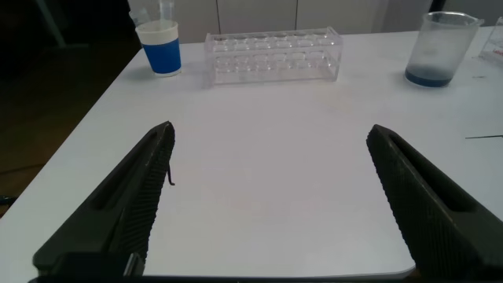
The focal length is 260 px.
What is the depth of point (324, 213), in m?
0.257
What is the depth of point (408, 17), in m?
1.181
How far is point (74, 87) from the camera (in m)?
2.129
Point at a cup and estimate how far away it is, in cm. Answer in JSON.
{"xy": [158, 31], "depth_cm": 44.9}
